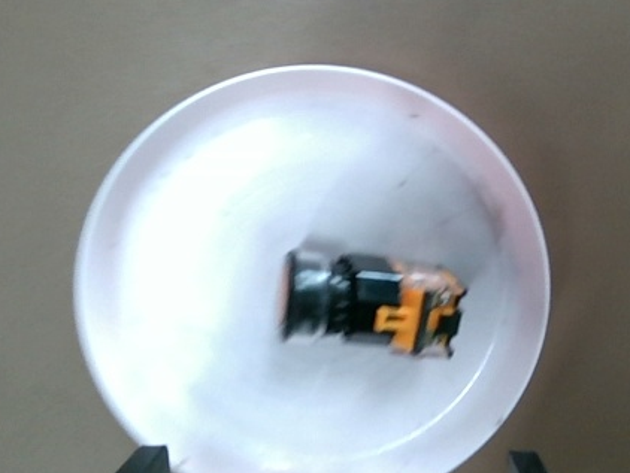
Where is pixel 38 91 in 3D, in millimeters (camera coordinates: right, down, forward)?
(-106, -56, 236)

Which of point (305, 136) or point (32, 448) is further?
point (32, 448)

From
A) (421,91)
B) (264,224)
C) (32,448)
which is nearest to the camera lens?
(421,91)

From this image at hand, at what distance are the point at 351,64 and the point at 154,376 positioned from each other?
0.499 feet

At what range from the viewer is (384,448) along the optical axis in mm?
258

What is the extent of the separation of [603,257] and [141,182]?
0.20m

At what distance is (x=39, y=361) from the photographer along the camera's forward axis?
26.0 centimetres

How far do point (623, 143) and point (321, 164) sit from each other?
0.415 ft

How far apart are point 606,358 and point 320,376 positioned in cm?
13.1

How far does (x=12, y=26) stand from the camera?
9.12 inches

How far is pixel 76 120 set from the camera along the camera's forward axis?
0.24 meters

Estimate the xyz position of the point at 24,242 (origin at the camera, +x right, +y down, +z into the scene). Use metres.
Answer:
(-0.117, 0.003, 0.249)

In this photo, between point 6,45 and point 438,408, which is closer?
point 6,45

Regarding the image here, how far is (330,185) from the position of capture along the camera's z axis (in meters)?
0.24

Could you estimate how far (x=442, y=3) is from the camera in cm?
22.3

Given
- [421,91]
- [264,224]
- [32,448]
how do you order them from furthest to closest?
[32,448] → [264,224] → [421,91]

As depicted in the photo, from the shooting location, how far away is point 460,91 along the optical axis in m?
0.23

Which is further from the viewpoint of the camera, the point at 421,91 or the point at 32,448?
the point at 32,448

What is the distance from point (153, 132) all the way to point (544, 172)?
155 mm

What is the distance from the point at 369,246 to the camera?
0.24m

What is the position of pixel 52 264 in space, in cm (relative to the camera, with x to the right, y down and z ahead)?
(-10.7, 1.2, 25.0)

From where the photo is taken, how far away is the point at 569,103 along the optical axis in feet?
0.75

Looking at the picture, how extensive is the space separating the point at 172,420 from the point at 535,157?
189 millimetres
